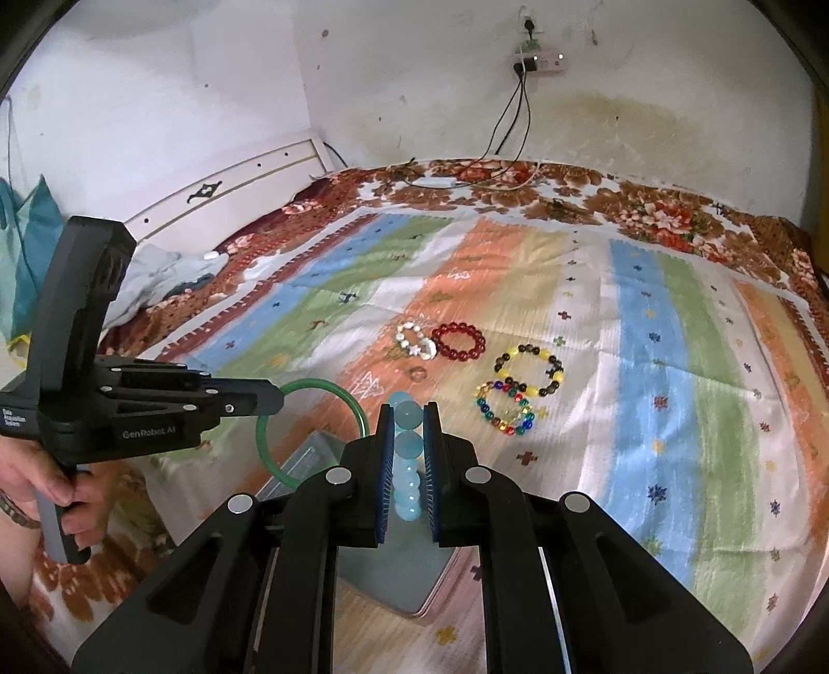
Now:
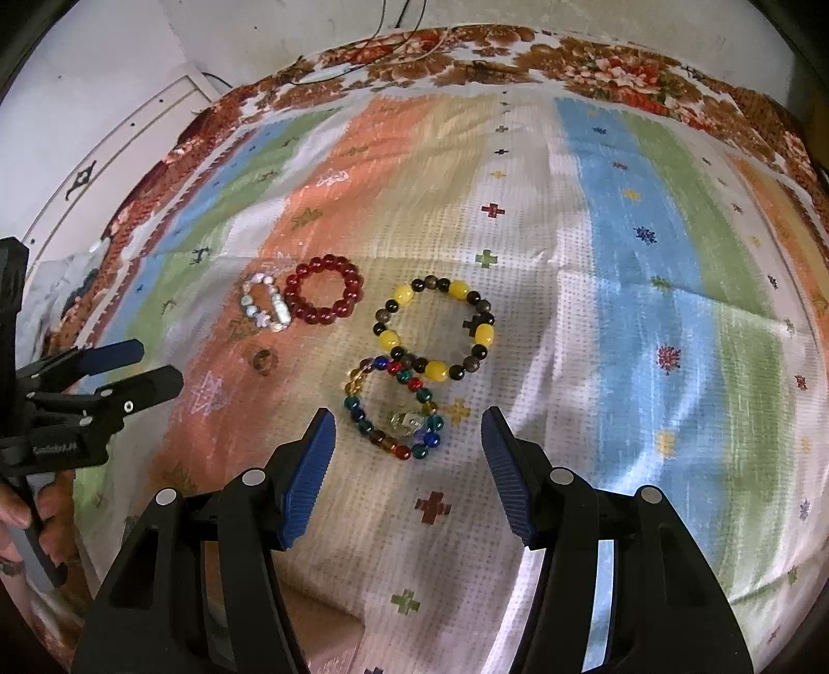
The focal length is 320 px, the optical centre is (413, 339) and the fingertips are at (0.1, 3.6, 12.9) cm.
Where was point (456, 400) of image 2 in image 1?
[541, 407]
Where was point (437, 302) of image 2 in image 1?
[531, 358]
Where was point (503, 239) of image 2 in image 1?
[569, 332]
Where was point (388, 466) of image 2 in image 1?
[500, 437]
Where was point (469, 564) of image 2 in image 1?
[548, 486]
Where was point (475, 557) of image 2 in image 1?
[552, 483]
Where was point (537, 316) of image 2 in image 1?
[586, 372]
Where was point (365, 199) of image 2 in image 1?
[483, 295]
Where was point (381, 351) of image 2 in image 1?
[498, 378]
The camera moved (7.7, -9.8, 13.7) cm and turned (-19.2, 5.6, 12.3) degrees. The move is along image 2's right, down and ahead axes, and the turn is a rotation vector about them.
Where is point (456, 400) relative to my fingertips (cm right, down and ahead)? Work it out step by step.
Match in image 1: (541, 407)
Lens distortion: small
Without the rotation = (541, 407) rotated by (19.2, -5.6, -12.3) degrees = (506, 274)
Disparity in y = 274 − 400 = -126 px
Pixels from centre = 274 − 339 = -65 px
Depth = (focal length × move down − pixels from centre × move ahead) / disparity = (320 × (-9.8) − (-65) × 13.7) / (-126) = (-3136 − (-890.5)) / (-126) = -2245.5 / (-126) = 17.8 cm
Right of the camera = (x − centre x) × depth / focal length = (456 − 413) × 17.8 / 320 = 2.4 cm
Down from the camera = (y − centre y) × depth / focal length = (400 − 339) × 17.8 / 320 = 3.4 cm
Offset = (right, down, depth) − fingertips = (2.4, 3.4, 17.8) − (0.1, 3.6, 12.9) = (2.3, -0.2, 4.9) cm
Between the fingers? no
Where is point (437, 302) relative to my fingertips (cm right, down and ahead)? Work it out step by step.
Match in image 1: (531, 358)
Lens distortion: small
Without the rotation = (531, 358) rotated by (19.2, -5.6, -12.3) degrees = (491, 227)
Disparity in y = 227 − 302 = -75 px
Pixels from centre = 227 − 339 = -112 px
Depth = (focal length × move down − pixels from centre × move ahead) / disparity = (320 × (-9.8) − (-112) × 13.7) / (-75) = (-3136 − (-1534.4)) / (-75) = -1601.6 / (-75) = 21.4 cm
Right of the camera = (x − centre x) × depth / focal length = (437 − 413) × 21.4 / 320 = 1.6 cm
Down from the camera = (y − centre y) × depth / focal length = (302 − 339) × 21.4 / 320 = -2.5 cm
Offset = (right, down, depth) − fingertips = (1.6, -2.5, 21.4) − (0.1, 3.6, 12.9) = (1.5, -6.1, 8.5) cm
Between the fingers? no
